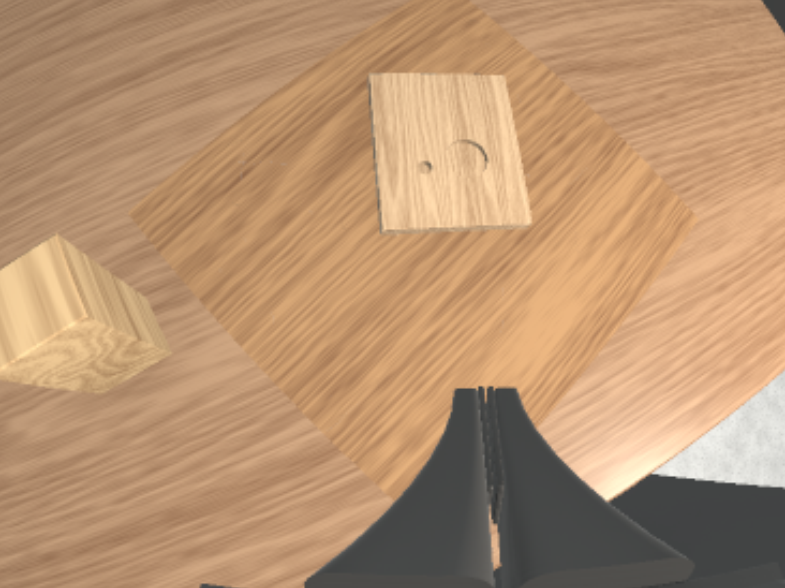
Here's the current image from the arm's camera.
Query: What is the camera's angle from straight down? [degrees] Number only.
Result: 14
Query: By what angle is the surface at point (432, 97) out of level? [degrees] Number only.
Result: 0
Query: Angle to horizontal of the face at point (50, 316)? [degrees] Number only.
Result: 0
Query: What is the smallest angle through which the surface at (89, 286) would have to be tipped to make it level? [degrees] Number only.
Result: 90
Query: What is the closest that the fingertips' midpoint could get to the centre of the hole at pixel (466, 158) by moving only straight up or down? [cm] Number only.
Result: 14
